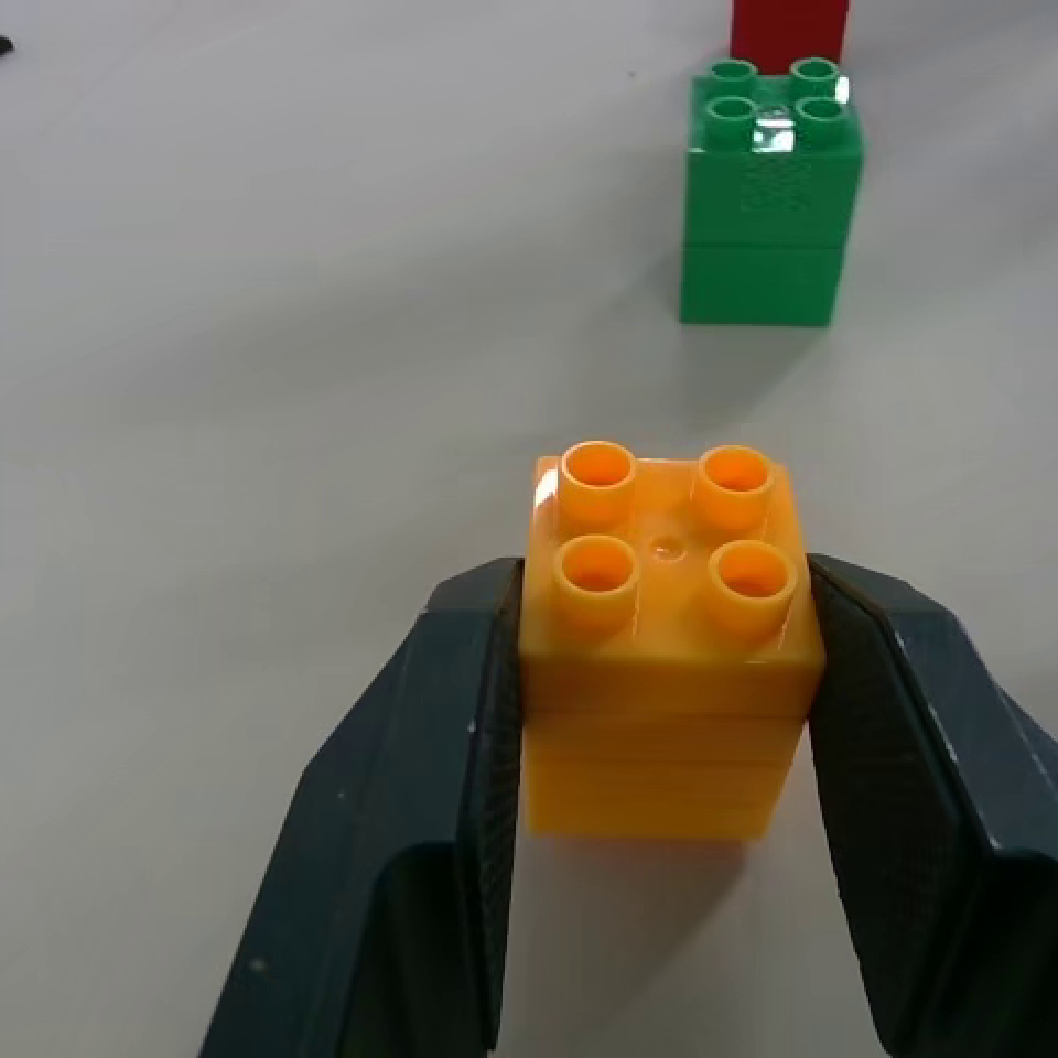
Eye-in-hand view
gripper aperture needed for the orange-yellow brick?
Roughly 0.030 m.
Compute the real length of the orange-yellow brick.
Roughly 0.044 m.
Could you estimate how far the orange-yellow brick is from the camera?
Roughly 0.086 m.
